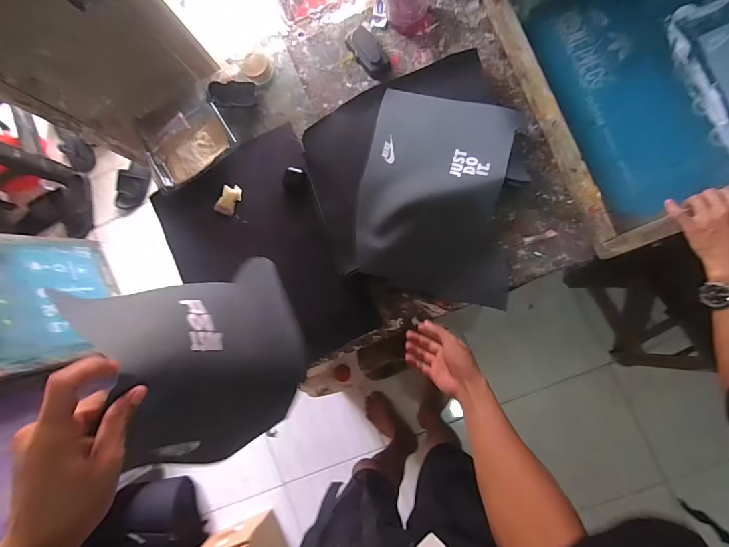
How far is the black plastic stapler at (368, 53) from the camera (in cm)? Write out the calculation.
Endpoints: (352, 31), (386, 78)
Actual size ~ 11.8 cm
Size in pixels = sqrt((386 - 352)**2 + (78 - 31)**2) = 58 px
Focal length ~ 380 px
Depth = focal length * actual size / size in pixels = 380 * 11.8 / 58 = 77.3 cm
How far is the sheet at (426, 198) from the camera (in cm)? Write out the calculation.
Endpoints: (438, 97), (438, 298)
Actual size ~ 37.9 cm
Size in pixels = 298 - 97 = 201 px
Depth = focal length * actual size / size in pixels = 380 * 37.9 / 201 = 71.7 cm
